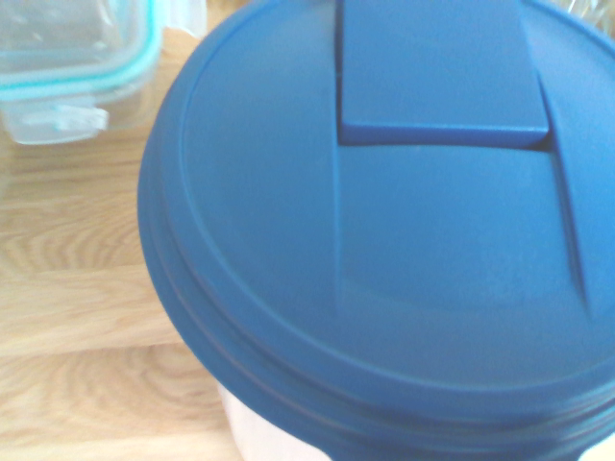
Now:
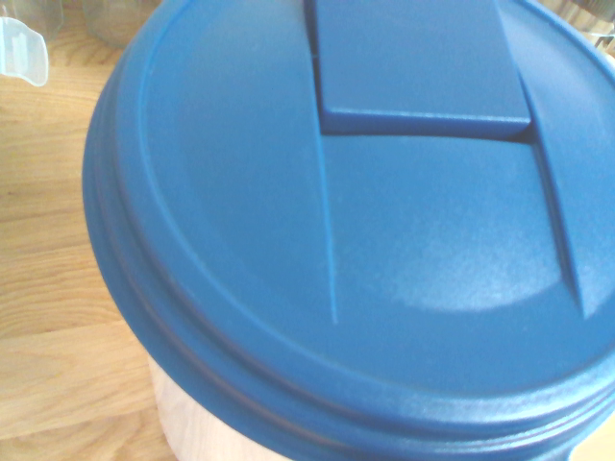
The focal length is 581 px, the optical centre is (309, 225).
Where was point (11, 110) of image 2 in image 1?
[173, 57]
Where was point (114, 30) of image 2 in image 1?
out of view
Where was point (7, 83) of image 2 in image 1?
[170, 30]
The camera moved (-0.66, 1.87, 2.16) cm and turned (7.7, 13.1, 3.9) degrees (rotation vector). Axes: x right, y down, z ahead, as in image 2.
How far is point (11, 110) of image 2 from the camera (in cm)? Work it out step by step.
Same point in image 1: (173, 57)
Lens distortion: small
Without the rotation = (173, 57) rotated by (-7.7, -13.1, -3.9) degrees = (19, 143)
Disparity in y = 143 - 110 = 33 px
Pixels from centre = 143 - 225 = -82 px
Depth = (focal length × move down - pixels from centre × move ahead) / disparity = (581 × 1.87 - (-82) × 2.16) / 33 = (1086.47 - (-177.12)) / 33 = 1263.59 / 33 = 38.3 cm
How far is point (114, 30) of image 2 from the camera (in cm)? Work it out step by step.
Same point in image 1: out of view, so can't triangulate
Depth ≈ 43.2 cm
